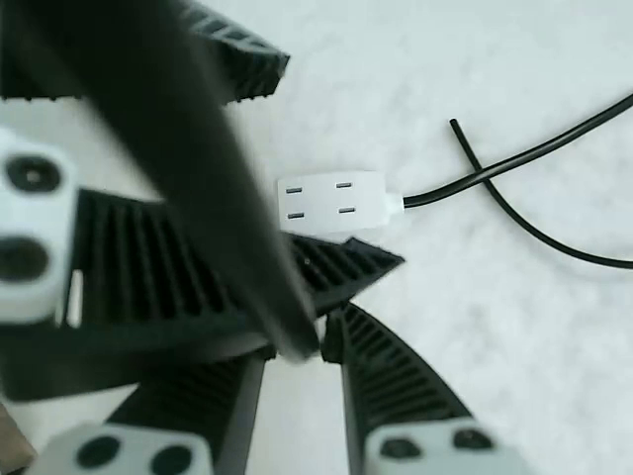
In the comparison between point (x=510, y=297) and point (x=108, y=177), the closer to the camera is point (x=510, y=297).
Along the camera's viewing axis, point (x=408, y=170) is 20.9 centimetres out.
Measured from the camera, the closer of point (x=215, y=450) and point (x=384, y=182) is point (x=215, y=450).
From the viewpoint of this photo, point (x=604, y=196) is 19.4 centimetres away.
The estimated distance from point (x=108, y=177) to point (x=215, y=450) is 18.8 centimetres.
